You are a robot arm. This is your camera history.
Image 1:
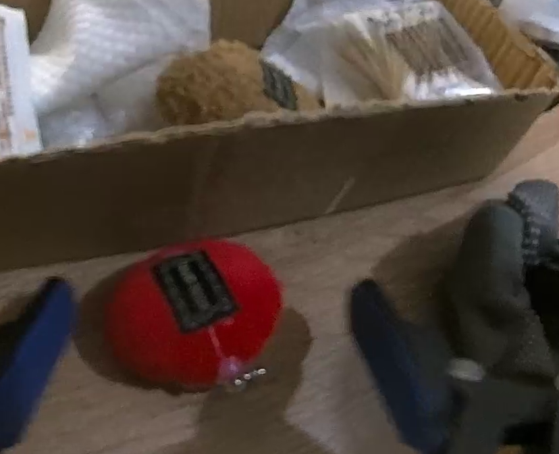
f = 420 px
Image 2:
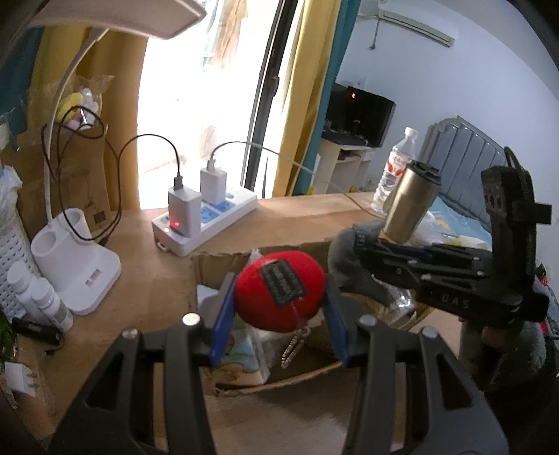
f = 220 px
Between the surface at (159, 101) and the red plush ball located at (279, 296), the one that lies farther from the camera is the surface at (159, 101).
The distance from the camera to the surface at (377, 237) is 18.9 cm.
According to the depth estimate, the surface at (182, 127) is 139.3 cm from the camera.
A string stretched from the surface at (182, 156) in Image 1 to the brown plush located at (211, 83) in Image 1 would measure 4.6 cm.
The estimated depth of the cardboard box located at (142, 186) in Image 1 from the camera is 9.8 cm.
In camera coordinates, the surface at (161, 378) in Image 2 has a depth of 13.9 cm.
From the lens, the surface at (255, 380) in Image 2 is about 12.8 cm away.
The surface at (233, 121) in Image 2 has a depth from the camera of 140.1 cm.
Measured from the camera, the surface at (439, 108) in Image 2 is 137.6 cm away.
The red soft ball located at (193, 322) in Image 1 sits 10.3 cm from the camera.
